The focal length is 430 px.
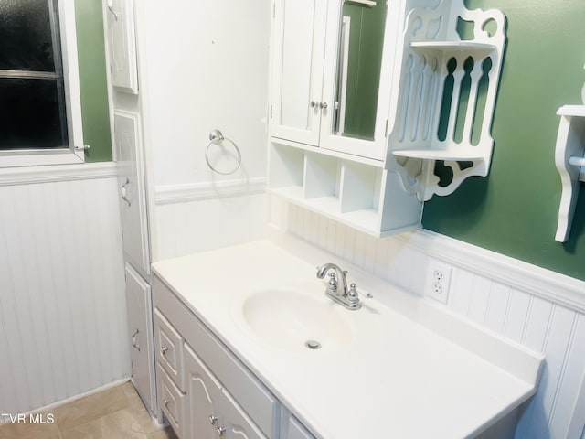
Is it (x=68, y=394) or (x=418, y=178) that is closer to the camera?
(x=418, y=178)

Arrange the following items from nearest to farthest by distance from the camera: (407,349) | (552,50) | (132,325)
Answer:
(552,50) < (407,349) < (132,325)

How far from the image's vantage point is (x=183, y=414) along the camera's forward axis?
163 cm

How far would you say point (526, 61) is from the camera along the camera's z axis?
3.32 feet

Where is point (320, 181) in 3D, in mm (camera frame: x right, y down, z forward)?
(98, -133, 1511)

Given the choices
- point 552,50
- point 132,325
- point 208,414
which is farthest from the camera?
point 132,325

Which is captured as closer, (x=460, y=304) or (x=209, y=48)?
(x=460, y=304)

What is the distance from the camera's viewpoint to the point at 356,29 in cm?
119

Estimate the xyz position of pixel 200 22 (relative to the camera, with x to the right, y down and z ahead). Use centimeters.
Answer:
(-33, -71, 155)

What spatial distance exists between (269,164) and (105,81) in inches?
33.9

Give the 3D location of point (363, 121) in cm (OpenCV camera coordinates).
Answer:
(20, -27, 119)

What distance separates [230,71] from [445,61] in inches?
33.0

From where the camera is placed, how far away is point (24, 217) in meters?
1.79

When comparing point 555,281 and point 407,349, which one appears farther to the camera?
point 407,349

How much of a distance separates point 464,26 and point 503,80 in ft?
0.60

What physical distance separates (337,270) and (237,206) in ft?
2.07

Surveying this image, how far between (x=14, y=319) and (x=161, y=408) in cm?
74

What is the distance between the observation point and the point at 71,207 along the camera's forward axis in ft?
6.20

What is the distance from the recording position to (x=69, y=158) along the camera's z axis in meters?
1.85

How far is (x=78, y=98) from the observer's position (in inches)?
71.4

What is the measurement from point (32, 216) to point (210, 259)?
778 millimetres

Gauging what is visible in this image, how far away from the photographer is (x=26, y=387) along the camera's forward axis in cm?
197

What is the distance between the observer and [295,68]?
141 centimetres
